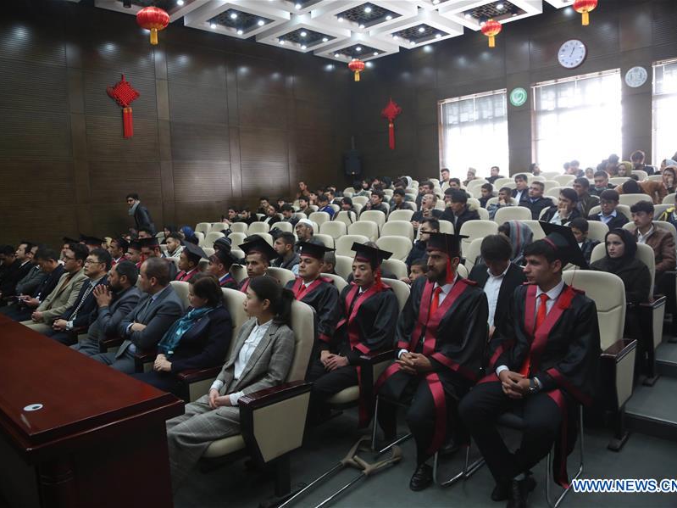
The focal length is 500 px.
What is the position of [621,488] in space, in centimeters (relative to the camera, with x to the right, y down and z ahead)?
(136, 113, 245)

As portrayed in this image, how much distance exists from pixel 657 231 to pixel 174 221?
30.8ft

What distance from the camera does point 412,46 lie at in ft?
42.2

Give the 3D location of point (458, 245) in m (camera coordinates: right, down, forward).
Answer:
(0.71, -0.05, 2.98)

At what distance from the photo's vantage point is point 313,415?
297 cm

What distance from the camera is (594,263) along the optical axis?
378 cm

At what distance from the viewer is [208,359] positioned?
113 inches

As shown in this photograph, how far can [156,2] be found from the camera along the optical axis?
31.3 feet

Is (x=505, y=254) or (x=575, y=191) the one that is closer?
(x=505, y=254)

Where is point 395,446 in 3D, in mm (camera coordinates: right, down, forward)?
(316, 1074, 2811)

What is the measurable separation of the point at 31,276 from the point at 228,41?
805 cm

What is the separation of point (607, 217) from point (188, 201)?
878cm

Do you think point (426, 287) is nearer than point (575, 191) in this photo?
Yes

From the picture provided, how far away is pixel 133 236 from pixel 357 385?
6.34 meters

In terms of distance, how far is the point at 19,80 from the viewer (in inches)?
352

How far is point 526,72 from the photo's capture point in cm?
1172

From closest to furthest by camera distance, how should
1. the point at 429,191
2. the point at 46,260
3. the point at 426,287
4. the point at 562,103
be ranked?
the point at 426,287, the point at 46,260, the point at 429,191, the point at 562,103

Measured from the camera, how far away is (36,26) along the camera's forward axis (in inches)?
359

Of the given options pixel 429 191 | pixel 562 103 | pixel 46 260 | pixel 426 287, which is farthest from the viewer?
pixel 562 103

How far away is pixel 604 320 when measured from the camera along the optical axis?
3.00m

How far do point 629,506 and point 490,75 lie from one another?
458 inches

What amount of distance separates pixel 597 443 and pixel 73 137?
10008 millimetres

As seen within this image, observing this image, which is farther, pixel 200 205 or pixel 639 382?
pixel 200 205
